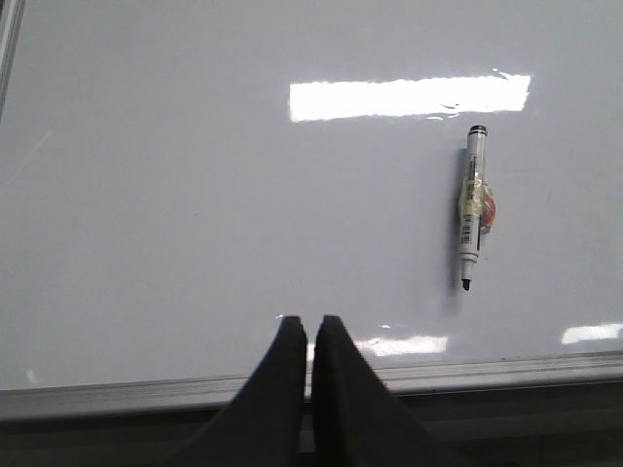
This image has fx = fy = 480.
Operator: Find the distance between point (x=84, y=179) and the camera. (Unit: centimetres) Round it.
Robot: Close to 37 centimetres.
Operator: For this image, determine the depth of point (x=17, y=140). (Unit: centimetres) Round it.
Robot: Somewhere near 38 centimetres.
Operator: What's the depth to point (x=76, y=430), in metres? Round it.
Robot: 0.32 metres or so.
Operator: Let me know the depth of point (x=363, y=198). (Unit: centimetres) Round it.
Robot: About 38 centimetres.
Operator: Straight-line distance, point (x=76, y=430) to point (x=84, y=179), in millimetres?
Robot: My estimate is 178 millimetres.
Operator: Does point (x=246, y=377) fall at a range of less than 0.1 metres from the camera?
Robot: no
